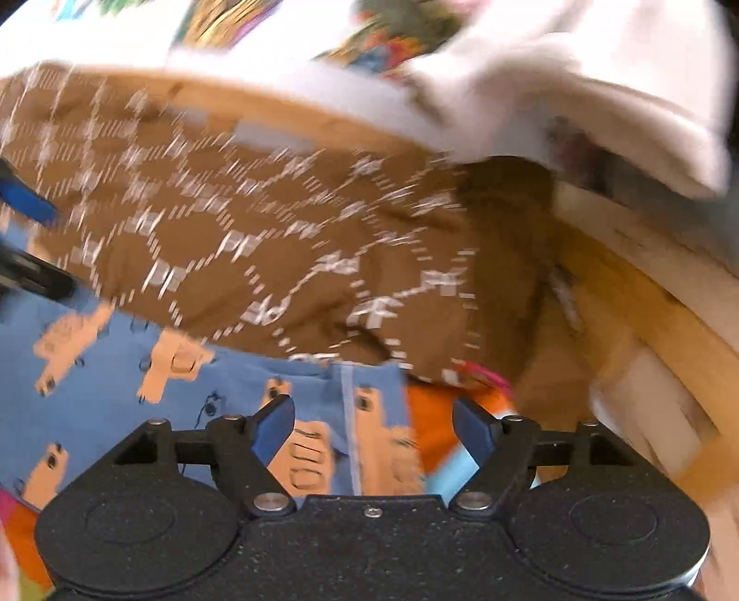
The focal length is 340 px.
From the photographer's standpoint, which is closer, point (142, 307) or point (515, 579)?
point (515, 579)

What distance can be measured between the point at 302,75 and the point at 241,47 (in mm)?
135

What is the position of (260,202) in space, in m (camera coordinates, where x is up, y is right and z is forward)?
(0.134, -0.133, 0.368)

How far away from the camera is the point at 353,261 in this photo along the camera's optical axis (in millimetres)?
289

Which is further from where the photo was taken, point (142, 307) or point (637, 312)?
point (637, 312)

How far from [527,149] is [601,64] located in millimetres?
413

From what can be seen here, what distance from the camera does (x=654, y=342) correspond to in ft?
0.866

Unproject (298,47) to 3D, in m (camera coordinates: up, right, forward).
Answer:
(0.474, -0.134, 0.453)

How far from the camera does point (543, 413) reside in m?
0.192

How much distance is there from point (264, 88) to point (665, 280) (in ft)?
2.158

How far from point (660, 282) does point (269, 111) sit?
22.85 inches

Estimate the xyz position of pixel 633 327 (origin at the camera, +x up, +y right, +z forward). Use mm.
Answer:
(-9, 276, 293)

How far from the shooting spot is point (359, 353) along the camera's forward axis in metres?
0.240

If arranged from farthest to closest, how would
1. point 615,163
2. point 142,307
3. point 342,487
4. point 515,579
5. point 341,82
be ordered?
point 341,82 > point 615,163 > point 142,307 > point 342,487 > point 515,579

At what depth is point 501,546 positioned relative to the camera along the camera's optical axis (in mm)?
44

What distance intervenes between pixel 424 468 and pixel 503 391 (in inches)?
2.71

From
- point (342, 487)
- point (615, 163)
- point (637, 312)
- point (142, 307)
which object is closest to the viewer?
point (342, 487)

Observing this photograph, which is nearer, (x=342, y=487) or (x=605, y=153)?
(x=342, y=487)

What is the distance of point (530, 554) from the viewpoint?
0.040m

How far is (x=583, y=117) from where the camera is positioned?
0.204m

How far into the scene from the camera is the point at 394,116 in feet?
1.739

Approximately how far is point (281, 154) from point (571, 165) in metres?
0.449

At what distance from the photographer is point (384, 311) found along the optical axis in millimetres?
242
